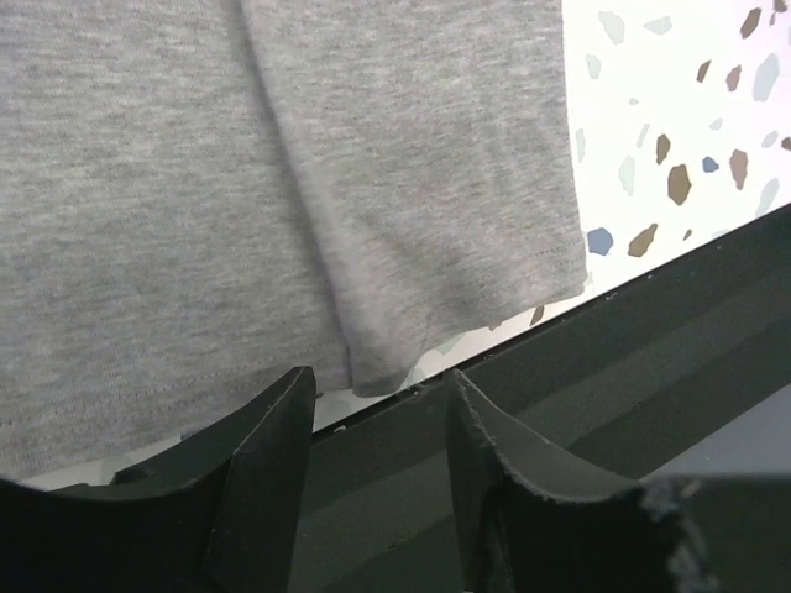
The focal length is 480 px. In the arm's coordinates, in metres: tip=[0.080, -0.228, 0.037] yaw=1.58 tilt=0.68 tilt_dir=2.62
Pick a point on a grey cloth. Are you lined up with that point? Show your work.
Grey cloth: pixel (256, 188)
Going straight down, the gripper lands at: (352, 352)
Gap right in the picture ≈ -0.028 m
Gap up in the picture ≈ 0.057 m
Picture right, in the arm's axes = (cos(yaw), sin(yaw)) = (cos(1.58), sin(1.58)) = (-0.009, 1.000)
Picture up, in the arm's axes = (-sin(yaw), cos(yaw)) = (-1.000, -0.009)
Move = gap right × picture right + gap up × picture up = -0.028 × (-0.009, 1.000) + 0.057 × (-1.000, -0.009) = (-0.057, -0.029) m
New position = tip + move = (0.080, -0.228) + (-0.057, -0.029) = (0.023, -0.257) m
Length of the move = √((-0.057)² + (-0.029)²) = 0.064 m
Lined up (within 0.02 m)? 0.064 ≥ 0.02, so no
